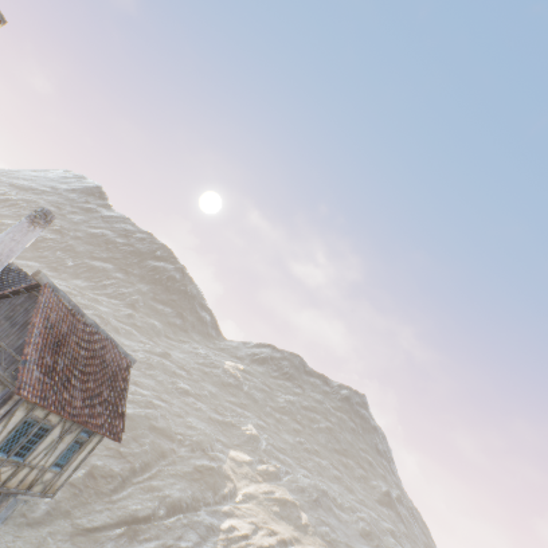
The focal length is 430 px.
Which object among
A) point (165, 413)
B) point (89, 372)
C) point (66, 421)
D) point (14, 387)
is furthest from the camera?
point (165, 413)

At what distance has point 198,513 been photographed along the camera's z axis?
42166 mm

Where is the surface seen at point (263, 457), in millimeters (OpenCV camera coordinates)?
(-1418, 29081, 67370)

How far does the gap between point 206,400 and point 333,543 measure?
32798mm

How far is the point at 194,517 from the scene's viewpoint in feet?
135

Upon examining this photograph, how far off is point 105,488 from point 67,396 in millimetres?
29422

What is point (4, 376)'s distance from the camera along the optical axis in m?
13.5

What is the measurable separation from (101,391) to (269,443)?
60.8m

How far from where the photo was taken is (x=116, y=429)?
740 inches

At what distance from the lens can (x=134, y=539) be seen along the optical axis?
35.0 meters

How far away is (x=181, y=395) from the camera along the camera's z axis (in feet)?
233

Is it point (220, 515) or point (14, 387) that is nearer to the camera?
point (14, 387)

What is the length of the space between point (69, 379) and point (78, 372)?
0.74 m

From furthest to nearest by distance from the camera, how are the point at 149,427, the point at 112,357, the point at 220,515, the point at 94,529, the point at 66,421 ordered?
the point at 149,427, the point at 220,515, the point at 94,529, the point at 112,357, the point at 66,421

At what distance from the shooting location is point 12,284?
18.2m

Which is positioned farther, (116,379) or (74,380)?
(116,379)

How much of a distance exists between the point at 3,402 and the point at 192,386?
66969 mm

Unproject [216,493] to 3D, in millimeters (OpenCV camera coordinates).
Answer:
(-6337, 24987, 48610)

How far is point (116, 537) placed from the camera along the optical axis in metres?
34.1

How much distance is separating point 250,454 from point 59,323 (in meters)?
56.7

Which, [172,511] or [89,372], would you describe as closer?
[89,372]

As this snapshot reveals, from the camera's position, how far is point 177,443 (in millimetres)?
54193

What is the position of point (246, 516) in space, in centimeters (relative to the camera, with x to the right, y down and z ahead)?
(-292, 2685, 4704)
